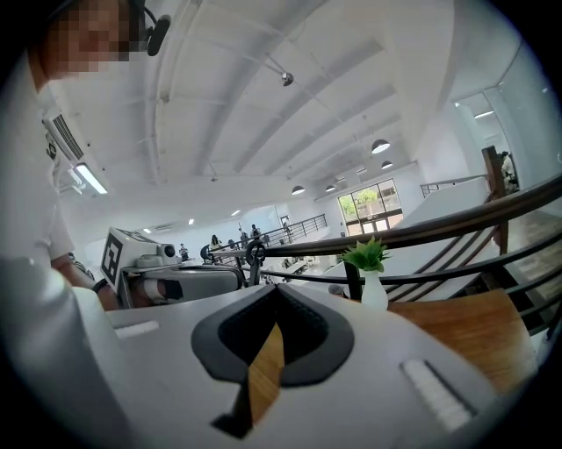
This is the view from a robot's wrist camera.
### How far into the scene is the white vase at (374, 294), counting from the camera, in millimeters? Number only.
400

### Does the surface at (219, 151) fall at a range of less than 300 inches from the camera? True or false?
true

